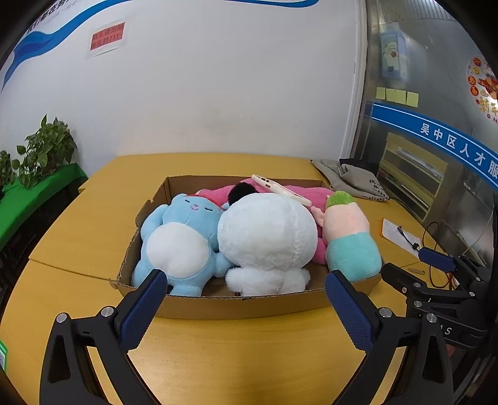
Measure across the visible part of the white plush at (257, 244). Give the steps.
Physical span ≈ 14.8 cm
Opposite edges: (219, 247), (317, 240)
Span in pixels = sqrt((317 - 219)^2 + (247 - 240)^2) = 98 px
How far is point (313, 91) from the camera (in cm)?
80.8
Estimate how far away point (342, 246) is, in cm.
29.0
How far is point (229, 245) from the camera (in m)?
0.272
